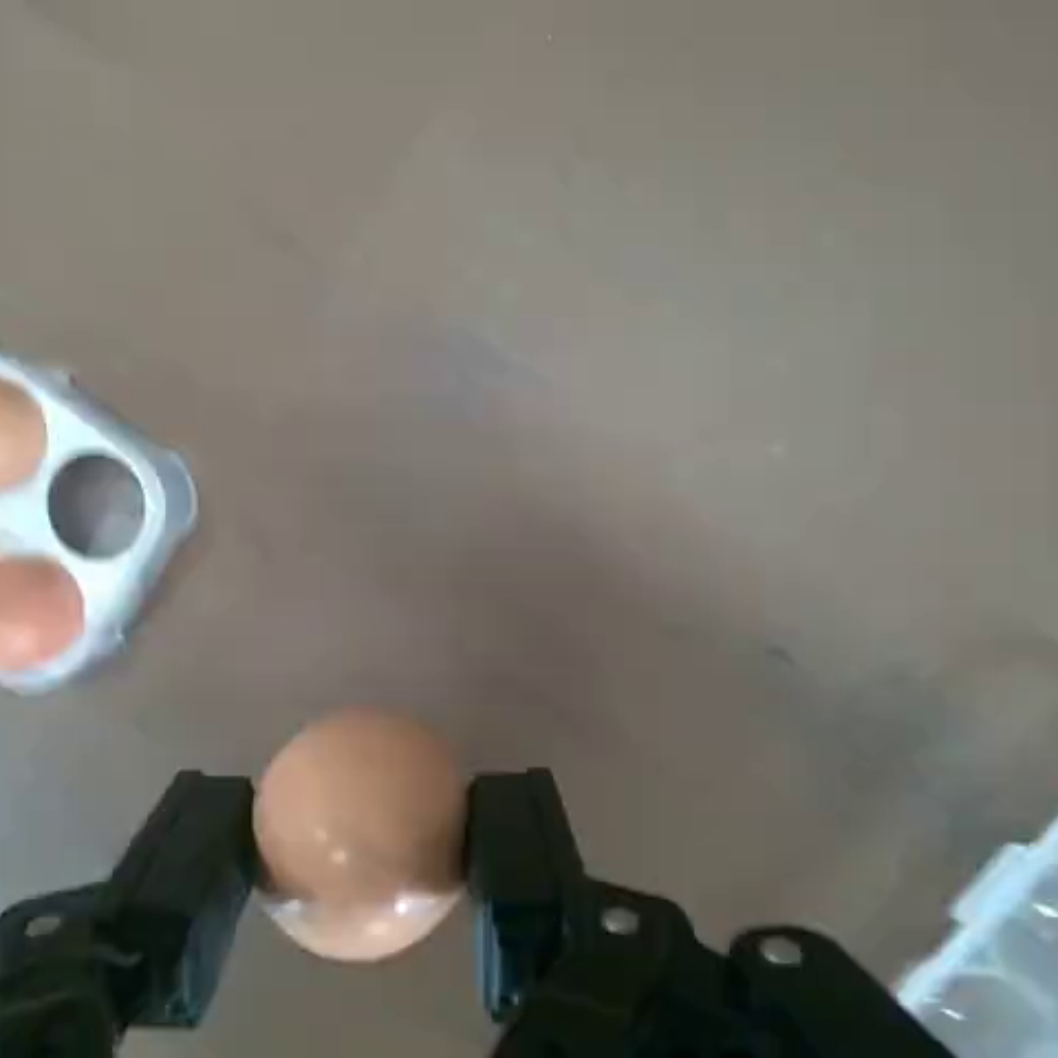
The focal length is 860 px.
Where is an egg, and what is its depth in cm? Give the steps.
Pixel: (358, 829)
Opposite edges: (359, 710), (359, 962)
Size in pixels = 962 - 710 = 252 px
Actual size ≈ 3.7 cm
Depth = focal length · actual size / size in pixels = 860 · 3.7 / 252 = 12.6 cm
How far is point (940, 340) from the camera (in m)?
0.278
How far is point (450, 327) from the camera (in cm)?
30.8
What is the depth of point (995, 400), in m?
0.277
